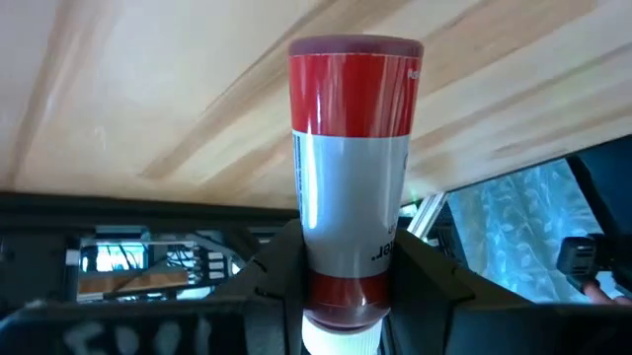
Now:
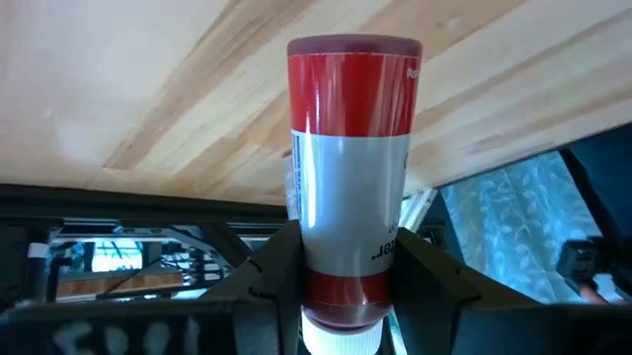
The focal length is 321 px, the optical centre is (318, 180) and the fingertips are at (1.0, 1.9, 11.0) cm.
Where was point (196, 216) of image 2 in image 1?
[219, 222]
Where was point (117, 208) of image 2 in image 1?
[146, 216]
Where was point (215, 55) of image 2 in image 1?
[261, 80]
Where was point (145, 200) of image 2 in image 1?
[173, 208]
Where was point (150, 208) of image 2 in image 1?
[177, 215]
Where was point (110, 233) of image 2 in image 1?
[137, 238]
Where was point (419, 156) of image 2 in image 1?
[435, 163]
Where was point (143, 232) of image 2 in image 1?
[168, 238]
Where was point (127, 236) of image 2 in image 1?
[152, 241]
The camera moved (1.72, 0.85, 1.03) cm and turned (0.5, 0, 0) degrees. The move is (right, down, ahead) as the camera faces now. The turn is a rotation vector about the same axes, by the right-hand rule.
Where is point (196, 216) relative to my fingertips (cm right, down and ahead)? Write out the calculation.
In image 1: (219, 222)
Lens distortion: small
With the camera's turn undone = (219, 222) rotated by (-0.5, 0, 0) degrees = (219, 225)
Parallax in x = 219 - 196 = 23 px
Pixels from centre = 219 - 318 = -99 px
Depth = (focal length * move right - pixels from centre * move ahead) / parallax = (321 * 1.72 - (-99) * 1.03) / 23 = (552.12 - (-101.97)) / 23 = 654.09 / 23 = 28.4 cm
Right of the camera = (x - centre x) * depth / focal length = (196 - 318) * 28.4 / 321 = -10.8 cm
Down from the camera = (y - centre y) * depth / focal length = (216 - 180) * 28.4 / 321 = 3.2 cm
Offset = (right, down, depth) - fingertips = (-10.8, 3.2, 28.4) - (1.0, 1.9, 11.0) = (-11.8, 1.3, 17.4) cm
Between the fingers? no
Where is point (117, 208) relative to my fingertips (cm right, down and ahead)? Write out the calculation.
In image 1: (146, 216)
Lens distortion: small
With the camera's turn undone = (146, 216) rotated by (-0.5, 0, 0) degrees = (146, 219)
Parallax in x = 146 - 117 = 29 px
Pixels from centre = 146 - 318 = -172 px
Depth = (focal length * move right - pixels from centre * move ahead) / parallax = (321 * 1.72 - (-172) * 1.03) / 29 = (552.12 - (-177.16)) / 29 = 729.28 / 29 = 25.1 cm
Right of the camera ~ -15.9 cm
Down from the camera ~ 2.2 cm
Offset = (right, down, depth) - fingertips = (-15.9, 2.2, 25.1) - (1.0, 1.9, 11.0) = (-16.9, 0.3, 14.1) cm
Between the fingers? no
